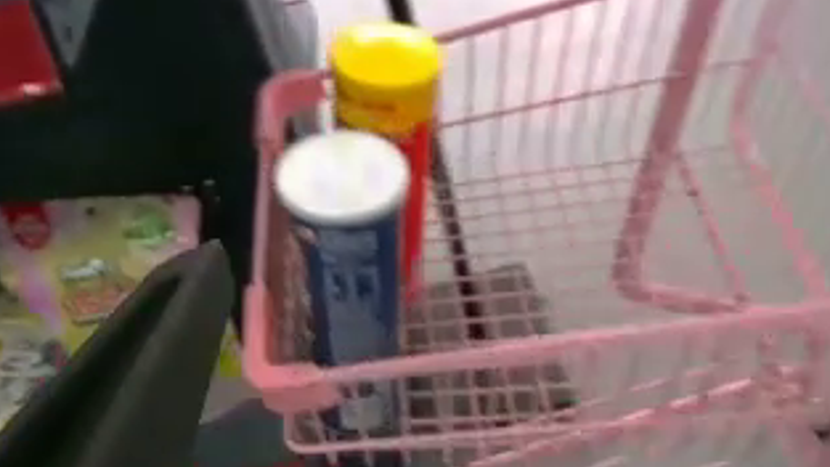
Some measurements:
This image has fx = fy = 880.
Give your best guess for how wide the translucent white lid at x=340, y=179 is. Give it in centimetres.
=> 6.8 centimetres
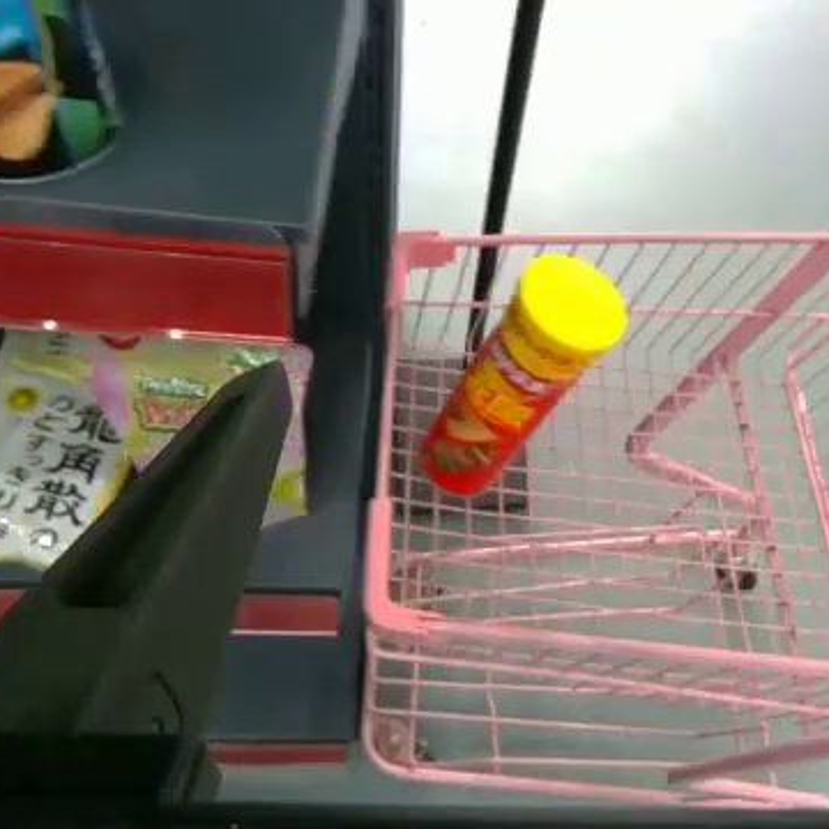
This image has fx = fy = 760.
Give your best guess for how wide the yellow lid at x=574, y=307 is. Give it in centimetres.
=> 6.6 centimetres
